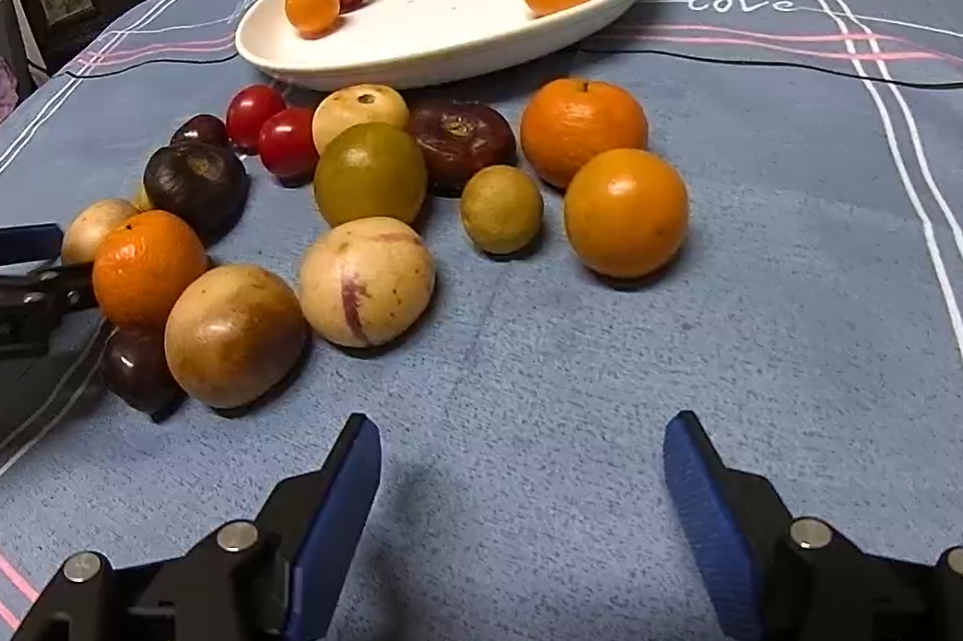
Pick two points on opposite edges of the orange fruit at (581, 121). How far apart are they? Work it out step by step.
Physical size ≈ 4.2 cm
Edge pixels: (523, 151), (633, 96)
Size in the image = √((633 − 523)² + (151 − 96)²) = 123 px
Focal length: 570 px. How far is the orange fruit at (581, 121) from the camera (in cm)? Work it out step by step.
Depth = focal length × physical size / size in the image = 570 × 4.2 / 123 = 19.5 cm
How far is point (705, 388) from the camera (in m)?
0.141
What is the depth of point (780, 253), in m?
0.167
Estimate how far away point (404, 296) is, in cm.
15.4
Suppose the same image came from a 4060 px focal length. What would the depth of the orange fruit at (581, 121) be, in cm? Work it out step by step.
Depth = focal length × physical size / size in the image = 4060 × 4.2 / 123 = 138.6 cm
